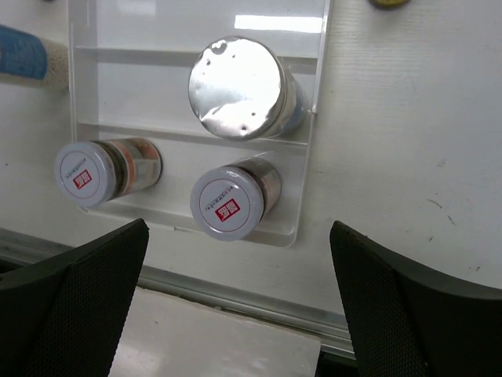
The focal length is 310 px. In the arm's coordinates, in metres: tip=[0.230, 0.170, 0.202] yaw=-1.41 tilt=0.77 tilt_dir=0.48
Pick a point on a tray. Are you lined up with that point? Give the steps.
Tray: pixel (135, 49)
Spot straight below the gripper: (298, 180)
Gap right in the image ≈ -0.187 m
Gap up in the image ≈ 0.145 m
Image right, in the arm's axes = (cos(yaw), sin(yaw)) = (cos(-1.41), sin(-1.41)) = (0.160, -0.987)
Image up, in the arm's axes = (-sin(yaw), cos(yaw)) = (0.987, 0.160)
Move = gap right * image right + gap up * image up = -0.187 * (0.160, -0.987) + 0.145 * (0.987, 0.160) = (0.113, 0.208) m
Target = tip + move = (0.230, 0.170) + (0.113, 0.208) = (0.343, 0.378) m
Length of the move = sqrt(0.113^2 + 0.208^2) = 0.237 m
Lined up (within 0.02 m)? 0.237 >= 0.02, so no
